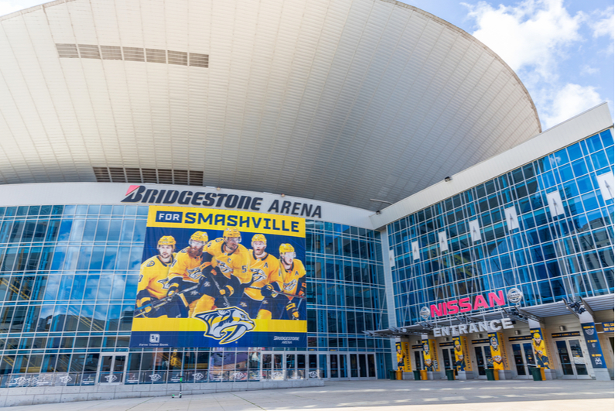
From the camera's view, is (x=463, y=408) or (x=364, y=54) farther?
(x=364, y=54)

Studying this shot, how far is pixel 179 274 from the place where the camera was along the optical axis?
101 feet

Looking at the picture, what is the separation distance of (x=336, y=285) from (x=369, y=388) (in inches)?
514

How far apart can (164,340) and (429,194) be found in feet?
79.7

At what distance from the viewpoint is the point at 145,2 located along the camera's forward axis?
25.7 metres

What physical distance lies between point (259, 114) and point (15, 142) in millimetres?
19704

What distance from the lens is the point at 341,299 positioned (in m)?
35.1

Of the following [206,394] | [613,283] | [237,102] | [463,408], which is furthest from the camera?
[237,102]

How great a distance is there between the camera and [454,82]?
33.3m

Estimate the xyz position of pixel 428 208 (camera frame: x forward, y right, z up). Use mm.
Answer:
(35094, 10674, -274)

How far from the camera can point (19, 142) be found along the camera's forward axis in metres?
32.0

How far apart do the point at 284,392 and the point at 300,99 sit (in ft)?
69.7

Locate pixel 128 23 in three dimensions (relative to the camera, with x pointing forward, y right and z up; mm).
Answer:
(26375, -11878, 12084)

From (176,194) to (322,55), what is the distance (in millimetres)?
16224

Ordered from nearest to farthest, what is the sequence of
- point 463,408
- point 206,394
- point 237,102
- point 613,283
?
point 463,408 → point 613,283 → point 206,394 → point 237,102

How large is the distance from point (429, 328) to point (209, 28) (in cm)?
2716

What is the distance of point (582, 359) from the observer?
78.7 feet

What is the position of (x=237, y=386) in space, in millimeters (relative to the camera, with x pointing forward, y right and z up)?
(28453, -4993, -12981)

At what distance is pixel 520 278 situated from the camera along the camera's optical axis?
87.9 ft

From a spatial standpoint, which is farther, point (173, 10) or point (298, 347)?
point (298, 347)

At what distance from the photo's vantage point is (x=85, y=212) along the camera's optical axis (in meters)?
32.2

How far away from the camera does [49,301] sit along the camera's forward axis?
29.1 meters

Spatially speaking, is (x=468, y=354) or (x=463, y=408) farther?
(x=468, y=354)
